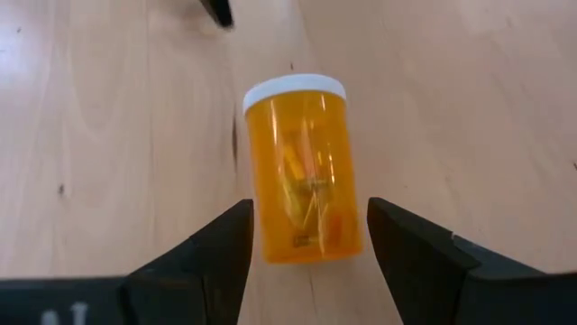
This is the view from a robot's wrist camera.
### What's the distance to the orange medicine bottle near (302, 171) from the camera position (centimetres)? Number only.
9.4

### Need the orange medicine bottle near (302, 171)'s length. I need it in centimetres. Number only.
6.2

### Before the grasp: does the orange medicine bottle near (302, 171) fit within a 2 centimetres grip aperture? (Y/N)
N

